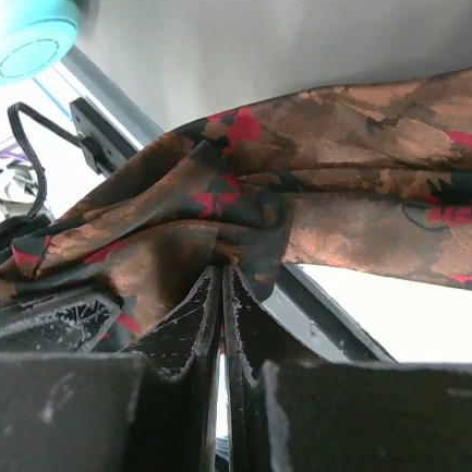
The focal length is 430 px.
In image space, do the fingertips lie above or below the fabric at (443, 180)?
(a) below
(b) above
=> a
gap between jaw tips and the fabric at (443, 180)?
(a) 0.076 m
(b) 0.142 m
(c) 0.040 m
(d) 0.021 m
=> a
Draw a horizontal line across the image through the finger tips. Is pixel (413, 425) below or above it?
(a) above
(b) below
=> b
